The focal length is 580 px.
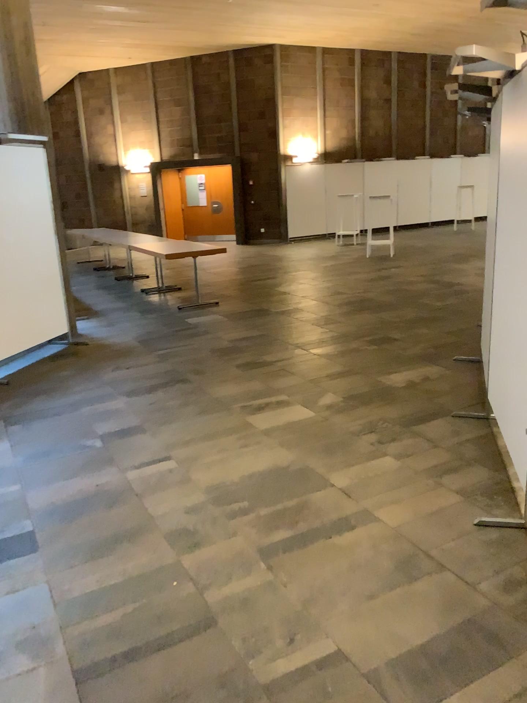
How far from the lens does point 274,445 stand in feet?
11.4

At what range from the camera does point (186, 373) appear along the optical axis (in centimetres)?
485

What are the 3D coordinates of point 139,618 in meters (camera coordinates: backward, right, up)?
(-2.12, -0.45, -1.00)

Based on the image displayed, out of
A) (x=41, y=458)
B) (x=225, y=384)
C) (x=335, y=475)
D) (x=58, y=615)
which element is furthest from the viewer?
(x=225, y=384)

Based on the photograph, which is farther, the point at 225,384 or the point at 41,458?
the point at 225,384

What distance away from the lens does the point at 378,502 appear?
2.79 m

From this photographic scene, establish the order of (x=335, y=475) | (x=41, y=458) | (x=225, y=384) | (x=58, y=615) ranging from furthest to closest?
(x=225, y=384) > (x=41, y=458) > (x=335, y=475) > (x=58, y=615)

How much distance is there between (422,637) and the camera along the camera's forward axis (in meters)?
1.97

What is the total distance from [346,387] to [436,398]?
67 centimetres

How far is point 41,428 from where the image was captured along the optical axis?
3.88 m

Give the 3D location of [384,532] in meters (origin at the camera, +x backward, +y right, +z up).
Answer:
(-2.55, 0.53, -0.83)

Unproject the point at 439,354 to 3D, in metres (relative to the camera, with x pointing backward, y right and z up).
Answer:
(-4.89, 1.48, -0.09)

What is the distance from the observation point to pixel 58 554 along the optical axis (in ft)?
8.28

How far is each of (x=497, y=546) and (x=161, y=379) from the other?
3.00 meters

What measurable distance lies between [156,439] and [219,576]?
1428 millimetres

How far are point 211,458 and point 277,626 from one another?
1.38m

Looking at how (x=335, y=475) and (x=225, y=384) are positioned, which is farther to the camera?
(x=225, y=384)

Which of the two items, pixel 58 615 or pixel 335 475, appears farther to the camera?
pixel 335 475

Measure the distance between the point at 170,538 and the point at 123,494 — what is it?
1.67 feet

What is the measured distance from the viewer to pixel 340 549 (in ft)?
8.06

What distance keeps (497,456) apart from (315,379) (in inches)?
65.8

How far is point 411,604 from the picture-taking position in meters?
2.12

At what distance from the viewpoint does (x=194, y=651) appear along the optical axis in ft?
6.43
